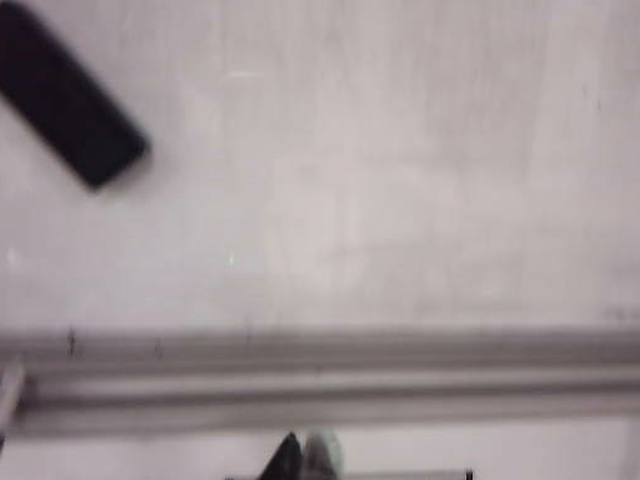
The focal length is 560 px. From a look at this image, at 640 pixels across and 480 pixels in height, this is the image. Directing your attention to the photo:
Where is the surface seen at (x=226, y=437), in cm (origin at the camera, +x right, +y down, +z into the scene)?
(-7.6, 16.1, 47.2)

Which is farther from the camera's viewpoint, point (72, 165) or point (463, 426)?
point (463, 426)

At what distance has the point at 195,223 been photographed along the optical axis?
1.435 ft

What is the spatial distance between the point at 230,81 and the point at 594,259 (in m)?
0.330

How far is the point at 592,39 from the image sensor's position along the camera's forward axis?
41.7cm

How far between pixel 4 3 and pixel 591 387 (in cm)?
52.1

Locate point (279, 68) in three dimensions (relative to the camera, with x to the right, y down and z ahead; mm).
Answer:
(-29, -124, 409)

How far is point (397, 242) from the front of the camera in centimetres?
45.3

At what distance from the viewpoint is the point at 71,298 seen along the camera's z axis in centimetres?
44.6

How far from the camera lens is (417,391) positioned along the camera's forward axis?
447 mm

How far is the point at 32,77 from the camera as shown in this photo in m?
0.377

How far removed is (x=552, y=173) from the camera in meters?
0.443

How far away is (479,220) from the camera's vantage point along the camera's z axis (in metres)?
0.452

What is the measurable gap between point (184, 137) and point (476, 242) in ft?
0.801

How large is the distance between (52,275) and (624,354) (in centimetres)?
47.5

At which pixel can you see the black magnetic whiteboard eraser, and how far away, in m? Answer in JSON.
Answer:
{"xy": [52, 93], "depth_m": 0.381}
